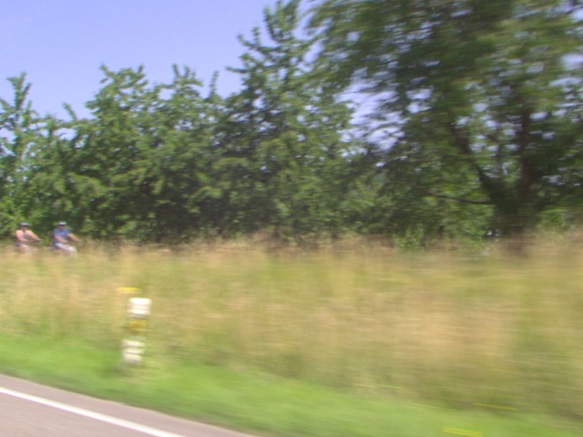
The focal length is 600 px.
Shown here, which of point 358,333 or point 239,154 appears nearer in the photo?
point 358,333

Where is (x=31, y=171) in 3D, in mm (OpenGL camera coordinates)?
(-12422, 2179, -28204)

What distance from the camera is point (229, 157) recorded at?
24.5 m

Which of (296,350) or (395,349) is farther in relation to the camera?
(296,350)

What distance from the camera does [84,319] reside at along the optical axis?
10.3 metres

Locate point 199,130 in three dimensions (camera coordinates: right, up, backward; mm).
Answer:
(-3592, 3286, -23233)

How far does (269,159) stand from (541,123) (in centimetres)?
1090

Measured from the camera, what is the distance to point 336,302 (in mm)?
8210

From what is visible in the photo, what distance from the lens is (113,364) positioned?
7.60 metres

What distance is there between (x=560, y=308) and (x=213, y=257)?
6222mm

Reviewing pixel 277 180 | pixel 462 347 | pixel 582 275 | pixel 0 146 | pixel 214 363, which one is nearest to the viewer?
pixel 462 347

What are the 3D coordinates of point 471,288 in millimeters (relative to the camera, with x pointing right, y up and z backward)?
(2345, -886, -7848)

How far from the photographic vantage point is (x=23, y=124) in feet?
91.6

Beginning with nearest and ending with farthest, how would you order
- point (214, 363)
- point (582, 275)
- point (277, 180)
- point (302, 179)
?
point (582, 275)
point (214, 363)
point (277, 180)
point (302, 179)

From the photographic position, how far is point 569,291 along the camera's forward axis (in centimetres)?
708

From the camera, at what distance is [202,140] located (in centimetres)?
2546

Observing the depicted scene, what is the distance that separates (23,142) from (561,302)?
21.1 meters

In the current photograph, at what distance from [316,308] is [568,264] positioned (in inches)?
132

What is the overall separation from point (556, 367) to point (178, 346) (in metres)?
5.07

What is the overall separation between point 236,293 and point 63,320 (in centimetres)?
410

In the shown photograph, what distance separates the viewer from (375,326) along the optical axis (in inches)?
288

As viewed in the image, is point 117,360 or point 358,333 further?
point 117,360

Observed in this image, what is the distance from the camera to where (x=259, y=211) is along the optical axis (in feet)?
69.9
